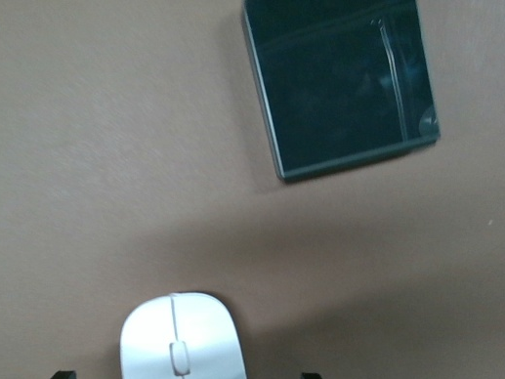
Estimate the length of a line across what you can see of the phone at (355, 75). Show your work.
Actual span ≈ 7.7 cm
Endpoints: (259, 93), (426, 62)
Apparent span = √((426 - 259)² + (93 - 62)²) = 170 px
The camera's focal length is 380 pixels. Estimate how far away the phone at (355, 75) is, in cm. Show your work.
Distance from the camera = focal length · actual span / apparent span = 380 · 7.7 / 170 = 17.2 cm
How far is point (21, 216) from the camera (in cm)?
18.8
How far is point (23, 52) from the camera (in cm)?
17.8
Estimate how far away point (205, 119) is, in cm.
18.2
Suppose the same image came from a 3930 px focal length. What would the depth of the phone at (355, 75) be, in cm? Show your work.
Distance from the camera = focal length · actual span / apparent span = 3930 · 7.7 / 170 = 178.0 cm
